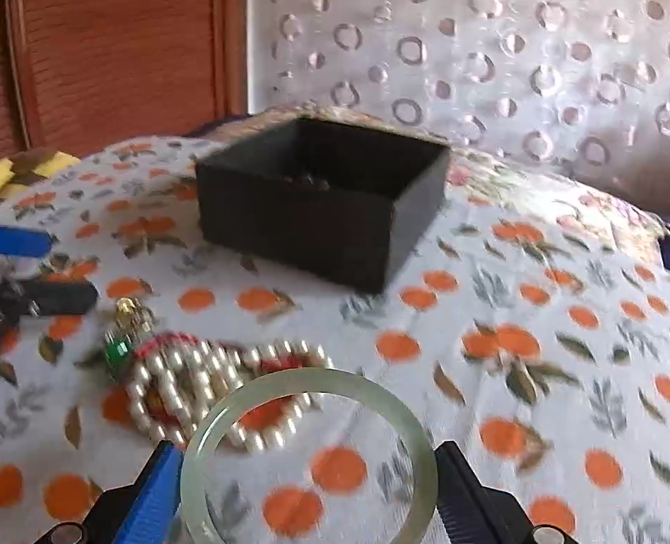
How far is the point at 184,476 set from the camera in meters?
0.101

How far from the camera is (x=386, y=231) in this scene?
8.41 inches

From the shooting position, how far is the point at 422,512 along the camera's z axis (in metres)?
0.096

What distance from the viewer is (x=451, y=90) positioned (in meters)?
1.923

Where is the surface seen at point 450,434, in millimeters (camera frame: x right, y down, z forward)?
(49, 66, 166)

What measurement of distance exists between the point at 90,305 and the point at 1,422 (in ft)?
0.248

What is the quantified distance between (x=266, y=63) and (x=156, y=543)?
2.471 m

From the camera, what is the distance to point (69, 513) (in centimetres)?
12.1

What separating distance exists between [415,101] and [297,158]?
1890 mm

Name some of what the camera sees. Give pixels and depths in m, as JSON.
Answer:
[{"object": "orange-print cover", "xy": [592, 428], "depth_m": 0.170}, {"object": "black box", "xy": [309, 230], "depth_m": 0.235}]

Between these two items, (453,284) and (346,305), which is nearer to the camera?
(346,305)

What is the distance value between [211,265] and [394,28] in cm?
203.5

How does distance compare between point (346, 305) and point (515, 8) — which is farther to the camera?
point (515, 8)

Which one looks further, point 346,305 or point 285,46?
point 285,46

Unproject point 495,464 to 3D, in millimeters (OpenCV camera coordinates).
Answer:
(66, 75, 154)

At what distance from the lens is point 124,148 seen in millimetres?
456

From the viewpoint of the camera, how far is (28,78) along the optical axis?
2.285 ft

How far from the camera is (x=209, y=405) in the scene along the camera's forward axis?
0.520 feet
